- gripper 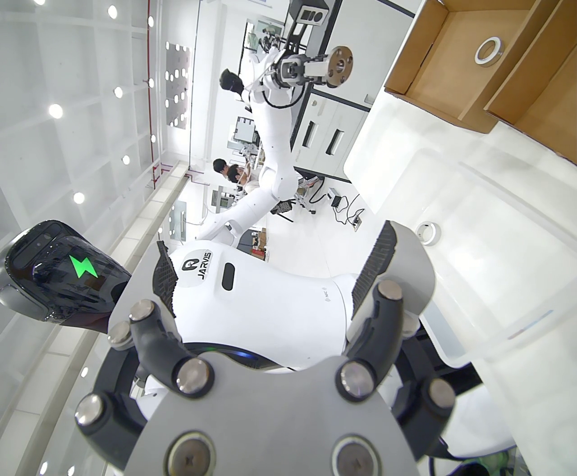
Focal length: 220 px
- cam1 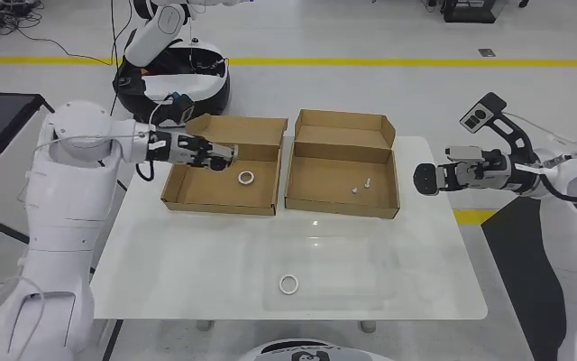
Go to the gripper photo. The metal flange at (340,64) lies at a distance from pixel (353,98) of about 70.9 cm.
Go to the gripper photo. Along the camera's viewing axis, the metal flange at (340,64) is 33.9 cm out.
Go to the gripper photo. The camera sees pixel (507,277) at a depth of 28.4 cm.
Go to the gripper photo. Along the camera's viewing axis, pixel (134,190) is 489.3 cm out.
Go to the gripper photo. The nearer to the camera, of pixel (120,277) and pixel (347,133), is pixel (120,277).
